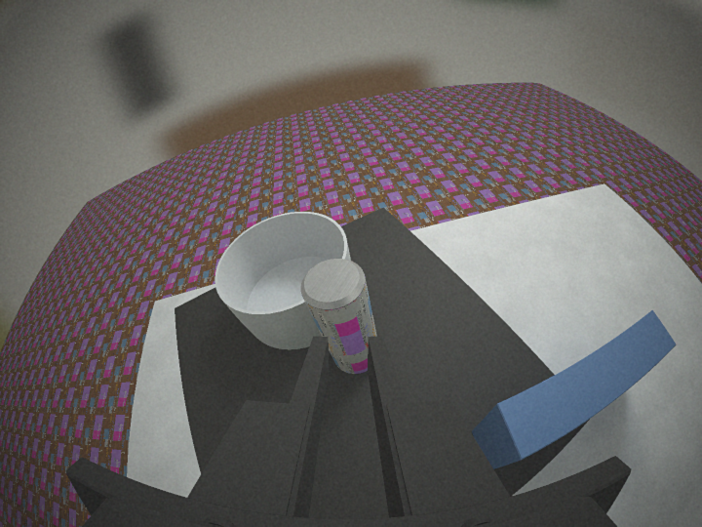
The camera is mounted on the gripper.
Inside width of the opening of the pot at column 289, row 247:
160 millimeters
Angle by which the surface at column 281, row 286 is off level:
0°
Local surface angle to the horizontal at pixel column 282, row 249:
86°
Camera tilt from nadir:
45°
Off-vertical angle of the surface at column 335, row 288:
90°
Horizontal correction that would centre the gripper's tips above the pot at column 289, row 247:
213 millimeters
